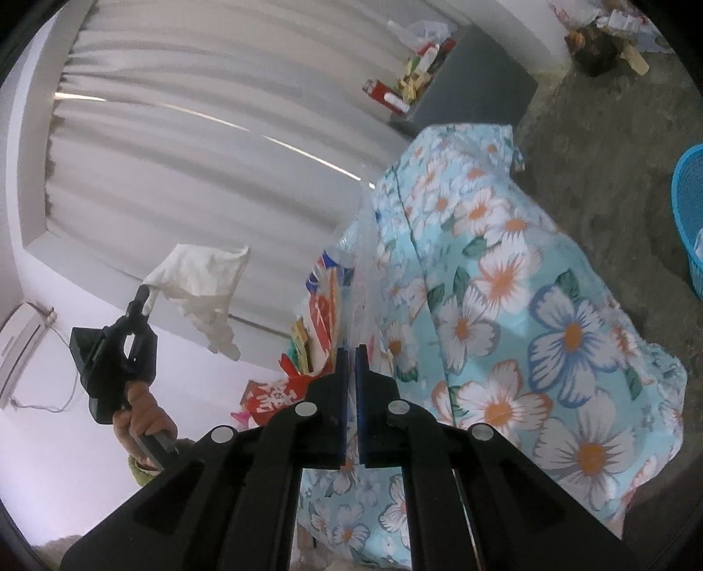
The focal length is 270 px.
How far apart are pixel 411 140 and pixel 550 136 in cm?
59.3

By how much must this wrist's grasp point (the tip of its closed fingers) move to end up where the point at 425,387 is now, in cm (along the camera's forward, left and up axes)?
(7.7, -6.1, -4.1)

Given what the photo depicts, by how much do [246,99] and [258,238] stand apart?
69.4 cm

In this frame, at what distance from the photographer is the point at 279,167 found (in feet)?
3.522

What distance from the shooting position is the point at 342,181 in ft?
3.708

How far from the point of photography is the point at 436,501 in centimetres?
4.3

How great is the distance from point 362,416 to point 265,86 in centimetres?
123.8

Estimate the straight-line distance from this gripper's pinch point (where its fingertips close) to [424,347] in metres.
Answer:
0.117

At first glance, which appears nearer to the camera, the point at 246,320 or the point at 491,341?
the point at 491,341

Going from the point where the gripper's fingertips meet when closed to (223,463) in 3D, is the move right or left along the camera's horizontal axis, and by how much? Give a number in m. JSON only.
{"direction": "left", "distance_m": 0.034}

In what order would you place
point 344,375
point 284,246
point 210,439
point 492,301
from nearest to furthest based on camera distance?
point 210,439 < point 344,375 < point 492,301 < point 284,246

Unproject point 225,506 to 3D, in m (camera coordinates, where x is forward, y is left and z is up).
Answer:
(0.047, 0.031, -0.054)

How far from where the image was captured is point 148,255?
4.112ft

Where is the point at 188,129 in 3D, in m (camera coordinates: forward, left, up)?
(0.913, 0.727, 0.738)

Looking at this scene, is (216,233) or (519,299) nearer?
(519,299)

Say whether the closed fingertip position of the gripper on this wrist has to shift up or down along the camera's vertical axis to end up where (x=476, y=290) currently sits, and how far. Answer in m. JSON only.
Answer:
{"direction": "up", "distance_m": 0.038}

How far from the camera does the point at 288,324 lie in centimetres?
161.4

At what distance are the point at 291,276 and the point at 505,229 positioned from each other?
4.347 feet

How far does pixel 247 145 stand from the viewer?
99.9 cm

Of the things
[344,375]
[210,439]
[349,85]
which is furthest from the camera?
[349,85]

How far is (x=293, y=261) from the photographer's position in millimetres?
1395

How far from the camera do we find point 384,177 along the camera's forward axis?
496 millimetres

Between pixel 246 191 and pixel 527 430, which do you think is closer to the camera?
pixel 527 430

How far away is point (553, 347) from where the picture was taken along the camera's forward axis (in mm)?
123

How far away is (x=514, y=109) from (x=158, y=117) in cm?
155.2

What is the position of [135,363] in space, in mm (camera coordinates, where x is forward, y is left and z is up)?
(261, 275, -92)

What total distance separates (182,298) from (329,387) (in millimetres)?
235
